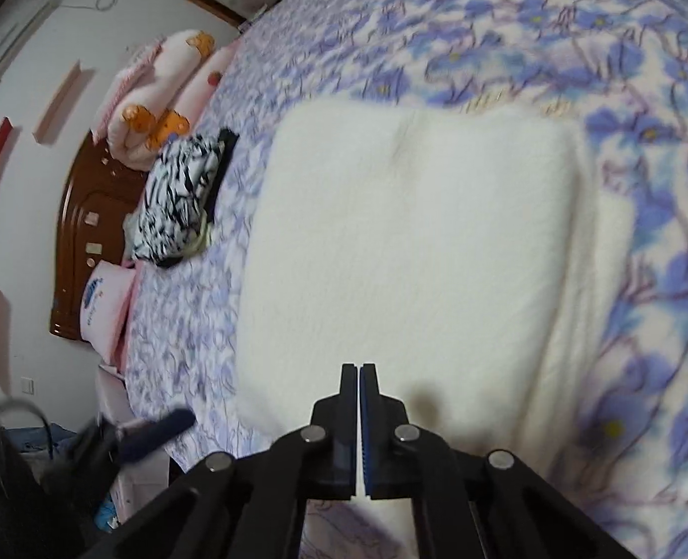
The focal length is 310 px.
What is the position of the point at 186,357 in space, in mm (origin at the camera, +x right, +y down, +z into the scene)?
(-305, 147, 521)

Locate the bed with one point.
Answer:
(654, 99)

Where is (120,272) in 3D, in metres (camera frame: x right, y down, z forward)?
(-0.983, -0.042, 1.077)

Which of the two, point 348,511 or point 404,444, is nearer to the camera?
point 404,444

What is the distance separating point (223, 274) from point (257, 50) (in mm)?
929

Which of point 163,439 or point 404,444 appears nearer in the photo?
point 404,444

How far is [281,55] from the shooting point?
639mm

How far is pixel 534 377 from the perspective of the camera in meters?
0.13

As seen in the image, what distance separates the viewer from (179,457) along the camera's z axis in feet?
1.63

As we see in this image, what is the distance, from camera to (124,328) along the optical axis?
1.03 m

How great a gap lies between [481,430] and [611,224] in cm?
15.7

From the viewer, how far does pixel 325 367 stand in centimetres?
20.8

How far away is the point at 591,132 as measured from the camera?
15.5 centimetres

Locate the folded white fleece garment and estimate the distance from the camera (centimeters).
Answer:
(405, 259), 19.1 centimeters

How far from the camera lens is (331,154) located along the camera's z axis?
265mm

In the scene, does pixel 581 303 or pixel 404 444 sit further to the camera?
pixel 581 303

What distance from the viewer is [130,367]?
83.0cm

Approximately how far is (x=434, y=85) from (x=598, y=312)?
0.26 meters

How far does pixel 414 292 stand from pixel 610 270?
0.13 meters
